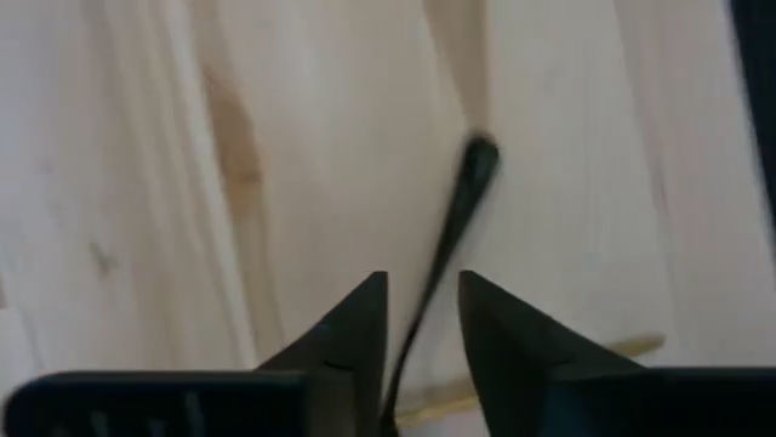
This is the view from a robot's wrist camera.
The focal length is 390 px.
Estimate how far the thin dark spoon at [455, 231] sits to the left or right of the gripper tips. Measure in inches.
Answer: 0.6 inches right
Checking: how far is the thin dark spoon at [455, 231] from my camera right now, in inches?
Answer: 6.4 inches
